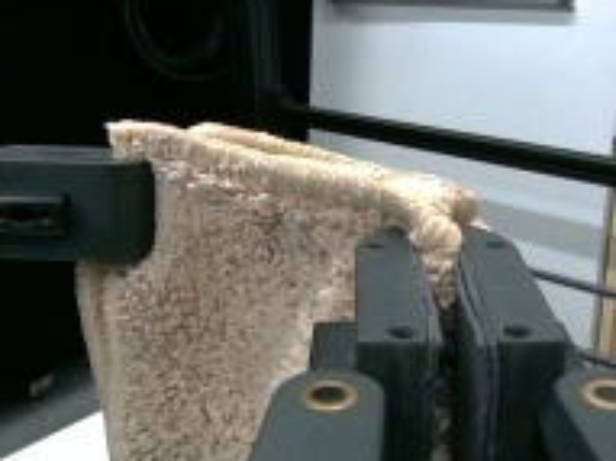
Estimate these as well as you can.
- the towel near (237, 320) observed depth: 0.16 m.
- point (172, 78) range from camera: 1.60 m.
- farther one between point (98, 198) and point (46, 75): Point (46, 75).
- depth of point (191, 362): 0.17 m.
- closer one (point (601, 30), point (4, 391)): Point (601, 30).
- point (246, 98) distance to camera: 1.57 m.
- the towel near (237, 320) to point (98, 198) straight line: 0.04 m.
